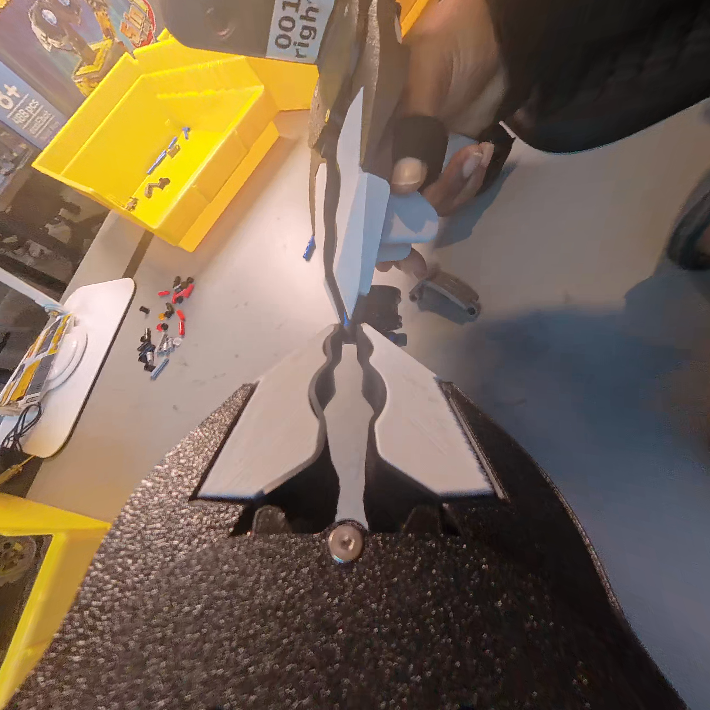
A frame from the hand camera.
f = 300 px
How far is pixel column 545, row 303 from me, looking through this camera? A rough figure will do.
Around 0.18 meters
Would you say pixel column 293, row 397 is behind pixel column 401, row 479, depth-wise, from the camera's view? Write 1 for yes and 0 for no.
1
Depth of pixel column 234, row 459 from the viewer? A rough figure will do.
Around 0.07 meters
how far away is pixel column 590, row 480 from the camera in this shot
A rough figure will do.
Around 0.14 meters
Has pixel column 114, row 585 got more than 0.09 meters of space between it and the camera? Write 1 for yes and 0 for no.
0
dist pixel column 401, row 479 to pixel column 590, row 480? A rough figure will do.
Around 0.13 meters
Depth of pixel column 95, row 146 from the viewer? A rough figure will do.
Around 0.44 meters
